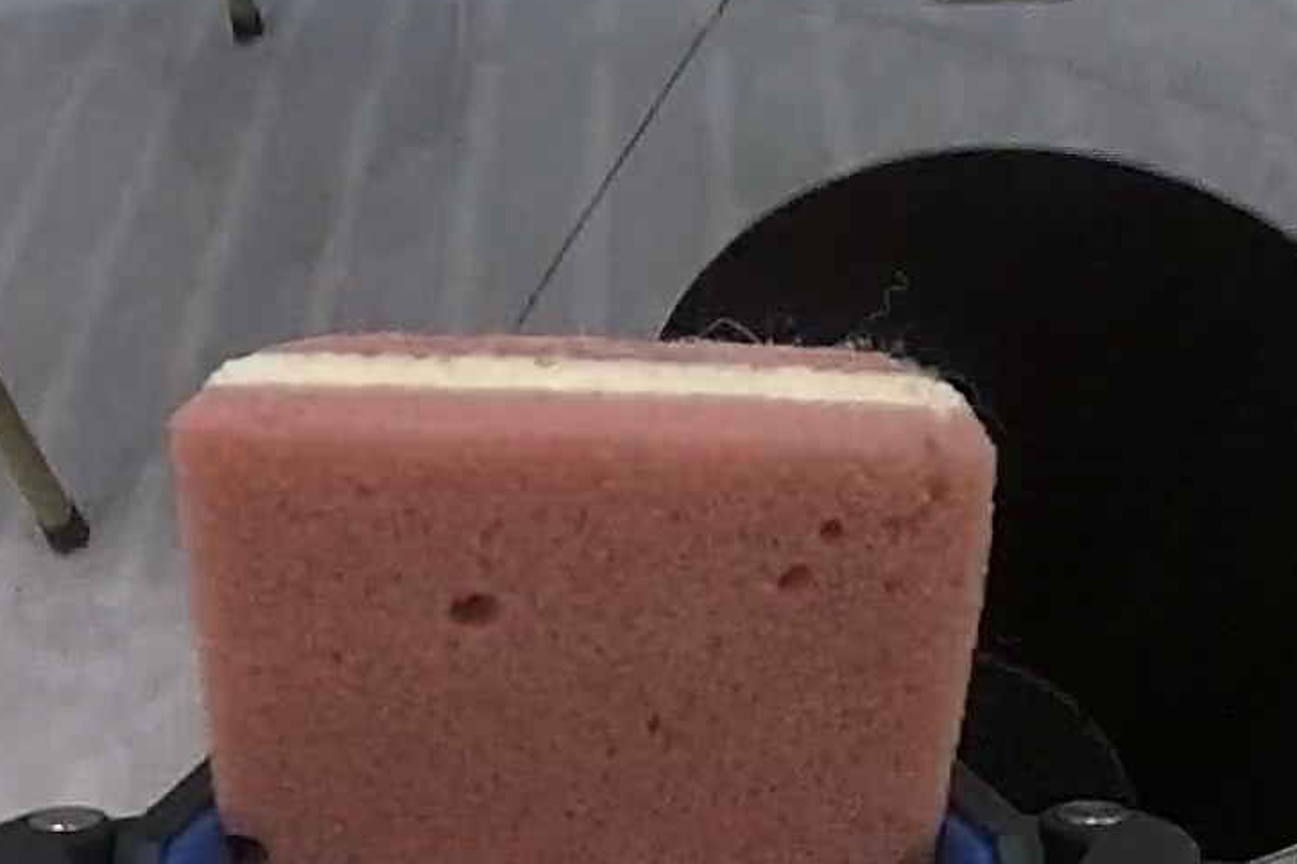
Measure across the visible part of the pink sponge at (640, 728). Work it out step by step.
Physical size ~ 6.5 cm
Edges: (211, 748), (961, 714)
Size in pixels = sqrt((961 - 211)**2 + (748 - 714)**2) = 751 px
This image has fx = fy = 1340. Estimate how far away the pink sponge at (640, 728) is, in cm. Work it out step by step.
Distance from the camera = focal length * physical size / size in pixels = 1340 * 6.5 / 751 = 11.6 cm
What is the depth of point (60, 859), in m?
0.094
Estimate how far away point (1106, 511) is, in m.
0.453
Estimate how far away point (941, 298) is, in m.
0.399
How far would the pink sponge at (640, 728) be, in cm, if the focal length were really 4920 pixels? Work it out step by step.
Distance from the camera = focal length * physical size / size in pixels = 4920 * 6.5 / 751 = 42.6 cm
